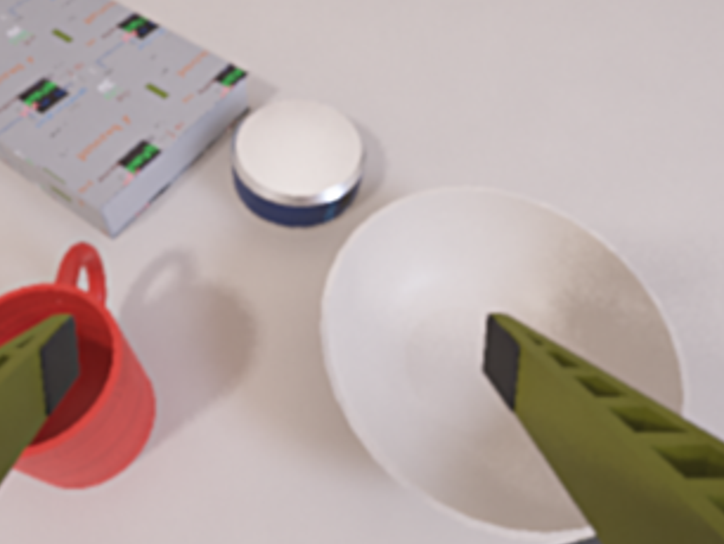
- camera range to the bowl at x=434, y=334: 326 millimetres
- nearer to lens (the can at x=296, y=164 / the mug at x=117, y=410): The mug
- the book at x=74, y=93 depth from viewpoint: 327 millimetres
